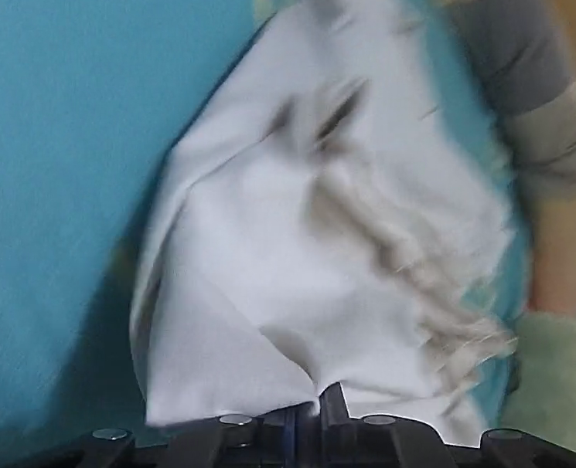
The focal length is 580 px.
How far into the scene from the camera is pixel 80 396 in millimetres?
169

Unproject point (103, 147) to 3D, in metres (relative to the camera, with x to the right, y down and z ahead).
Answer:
(-0.068, -0.032, 0.203)

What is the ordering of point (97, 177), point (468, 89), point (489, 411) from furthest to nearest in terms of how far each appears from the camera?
point (468, 89)
point (489, 411)
point (97, 177)

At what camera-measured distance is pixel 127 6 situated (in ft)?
0.753

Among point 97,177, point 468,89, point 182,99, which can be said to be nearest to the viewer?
point 97,177

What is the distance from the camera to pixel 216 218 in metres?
0.192

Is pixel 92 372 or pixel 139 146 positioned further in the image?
pixel 139 146

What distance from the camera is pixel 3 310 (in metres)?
0.157

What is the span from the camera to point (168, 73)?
0.239 meters

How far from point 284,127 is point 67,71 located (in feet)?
0.293

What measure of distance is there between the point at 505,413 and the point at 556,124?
0.373 metres

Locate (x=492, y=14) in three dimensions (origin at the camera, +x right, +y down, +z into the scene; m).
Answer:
(0.233, -0.255, 0.601)

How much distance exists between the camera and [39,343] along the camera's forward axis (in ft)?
0.536

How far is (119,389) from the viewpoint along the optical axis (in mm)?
182

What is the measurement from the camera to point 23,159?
6.89 inches

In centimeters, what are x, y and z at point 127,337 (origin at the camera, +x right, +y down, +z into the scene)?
(-5.5, 3.5, 19.1)

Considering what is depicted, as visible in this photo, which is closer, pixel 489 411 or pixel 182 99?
pixel 182 99

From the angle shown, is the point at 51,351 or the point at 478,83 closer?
the point at 51,351

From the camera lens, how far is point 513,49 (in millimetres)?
622

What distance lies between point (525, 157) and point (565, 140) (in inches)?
2.34

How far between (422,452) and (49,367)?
0.395 feet

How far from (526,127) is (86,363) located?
0.636m

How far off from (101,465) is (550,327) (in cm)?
53.7
